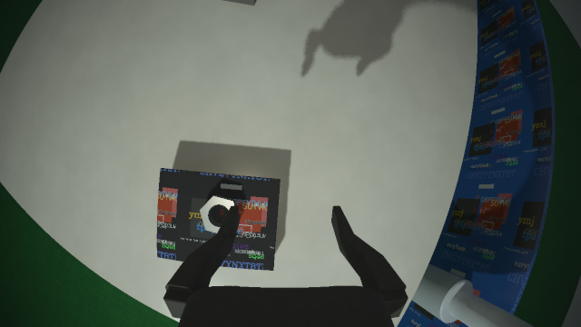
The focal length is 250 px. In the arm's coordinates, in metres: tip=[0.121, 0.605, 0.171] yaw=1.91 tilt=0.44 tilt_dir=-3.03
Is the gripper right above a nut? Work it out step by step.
Nut: pixel (208, 214)
Going straight down, the gripper lands at: (273, 200)
Offset right in the picture ~ -0.072 m
Offset up in the picture ~ -0.015 m
Picture right, in the arm's axes = (cos(yaw), sin(yaw)) = (cos(1.91), sin(1.91)) = (-0.333, 0.943)
Picture up, in the arm's axes = (-sin(yaw), cos(yaw)) = (-0.943, -0.333)
Move = offset right * picture right + offset up * picture up = -0.072 * (-0.333, 0.943) + (-0.015) * (-0.943, -0.333) = (0.038, -0.063) m
Goal = tip + move = (0.121, 0.605) + (0.038, -0.063) = (0.159, 0.542) m
Length of the move = sqrt(0.038**2 + (-0.063)**2) = 0.074 m
Lined up (within 0.02 m)? 0.074 >= 0.02, so no
